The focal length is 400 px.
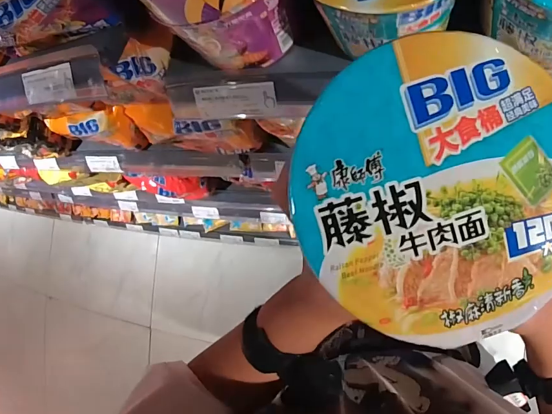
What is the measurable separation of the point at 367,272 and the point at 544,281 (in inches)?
3.37

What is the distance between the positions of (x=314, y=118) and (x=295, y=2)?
0.220m

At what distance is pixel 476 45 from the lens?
0.155 m

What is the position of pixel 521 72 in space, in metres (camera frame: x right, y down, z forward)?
(0.112, -0.062, 0.151)

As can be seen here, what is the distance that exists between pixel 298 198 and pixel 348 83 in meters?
0.056

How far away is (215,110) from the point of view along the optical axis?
0.424m

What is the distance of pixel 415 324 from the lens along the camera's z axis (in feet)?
0.551

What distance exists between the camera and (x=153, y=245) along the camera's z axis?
5.711 feet

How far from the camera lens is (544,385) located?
28.8cm

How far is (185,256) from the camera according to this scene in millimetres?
1719

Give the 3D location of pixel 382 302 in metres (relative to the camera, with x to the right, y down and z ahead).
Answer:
(0.047, 0.043, 0.171)

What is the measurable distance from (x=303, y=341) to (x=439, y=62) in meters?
0.250

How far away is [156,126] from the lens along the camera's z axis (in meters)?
0.578

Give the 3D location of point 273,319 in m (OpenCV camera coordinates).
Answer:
(-0.004, 0.097, 0.335)

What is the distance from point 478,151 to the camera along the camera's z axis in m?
0.159

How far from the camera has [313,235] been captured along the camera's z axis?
17.6cm
